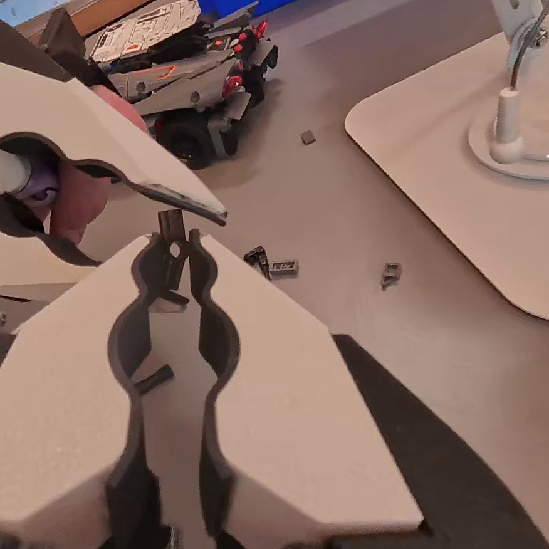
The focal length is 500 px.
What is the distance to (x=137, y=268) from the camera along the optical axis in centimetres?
10.9

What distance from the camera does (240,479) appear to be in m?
0.069

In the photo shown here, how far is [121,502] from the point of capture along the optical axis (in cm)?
6.8

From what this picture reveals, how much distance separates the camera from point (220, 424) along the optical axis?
0.076 meters

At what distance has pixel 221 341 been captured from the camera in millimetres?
99

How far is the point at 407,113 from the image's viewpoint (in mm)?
375

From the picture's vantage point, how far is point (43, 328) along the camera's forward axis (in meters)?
0.088

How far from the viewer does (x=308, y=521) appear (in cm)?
6.5
